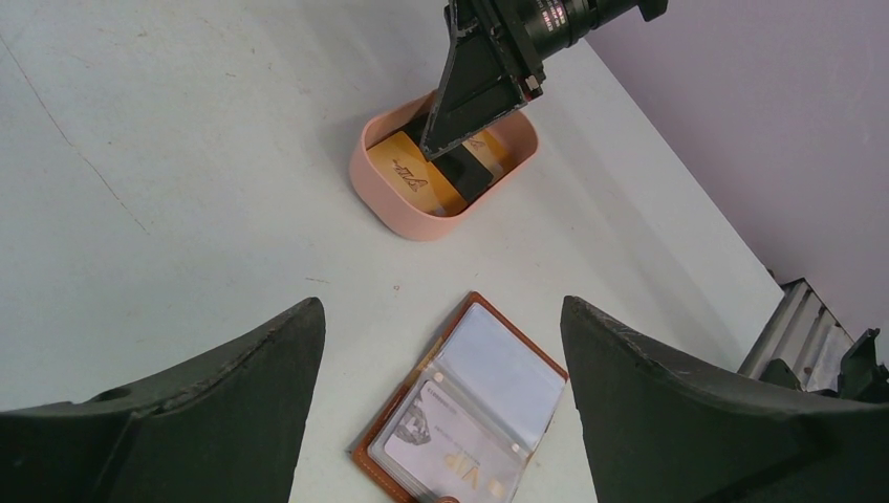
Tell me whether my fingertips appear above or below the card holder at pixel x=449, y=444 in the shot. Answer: above
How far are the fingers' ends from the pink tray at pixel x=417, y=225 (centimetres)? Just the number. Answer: 19.4
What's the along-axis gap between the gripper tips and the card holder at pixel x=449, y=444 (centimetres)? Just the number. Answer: 0.5
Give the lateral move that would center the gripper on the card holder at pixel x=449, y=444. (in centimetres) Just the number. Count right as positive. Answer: 0.3
